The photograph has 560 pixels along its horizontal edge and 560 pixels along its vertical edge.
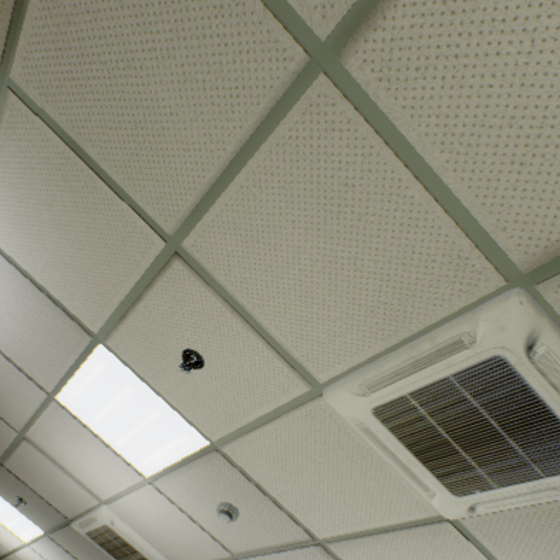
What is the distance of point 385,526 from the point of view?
8.53ft

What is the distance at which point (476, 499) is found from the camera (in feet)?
7.01

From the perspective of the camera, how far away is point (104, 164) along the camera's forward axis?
6.69 feet

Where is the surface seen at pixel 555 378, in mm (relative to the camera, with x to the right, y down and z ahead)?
(996, 370, 1714)

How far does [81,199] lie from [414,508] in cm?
236

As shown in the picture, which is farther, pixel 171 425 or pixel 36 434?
pixel 36 434

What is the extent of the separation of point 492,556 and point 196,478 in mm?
1892

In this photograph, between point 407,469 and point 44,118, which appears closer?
point 44,118

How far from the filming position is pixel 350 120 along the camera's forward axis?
160 centimetres

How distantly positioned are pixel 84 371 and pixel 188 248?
1.45m

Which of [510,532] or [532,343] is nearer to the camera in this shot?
[532,343]

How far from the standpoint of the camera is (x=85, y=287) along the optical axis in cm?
250

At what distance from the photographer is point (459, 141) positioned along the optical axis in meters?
1.52

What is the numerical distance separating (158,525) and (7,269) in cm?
256

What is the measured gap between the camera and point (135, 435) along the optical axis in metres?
3.11

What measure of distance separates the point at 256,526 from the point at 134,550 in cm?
186

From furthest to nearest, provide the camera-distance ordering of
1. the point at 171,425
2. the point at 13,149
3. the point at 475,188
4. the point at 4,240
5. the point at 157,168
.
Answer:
the point at 171,425 → the point at 4,240 → the point at 13,149 → the point at 157,168 → the point at 475,188

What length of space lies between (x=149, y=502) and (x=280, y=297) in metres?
2.61

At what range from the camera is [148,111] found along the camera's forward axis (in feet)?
6.04

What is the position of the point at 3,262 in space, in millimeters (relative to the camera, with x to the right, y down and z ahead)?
(-1673, -103, 2655)

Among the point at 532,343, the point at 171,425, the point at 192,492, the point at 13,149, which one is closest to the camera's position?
the point at 532,343

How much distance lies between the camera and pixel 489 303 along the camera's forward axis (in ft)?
5.63

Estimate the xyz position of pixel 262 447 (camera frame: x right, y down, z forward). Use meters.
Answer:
(-0.11, 1.01, 2.63)
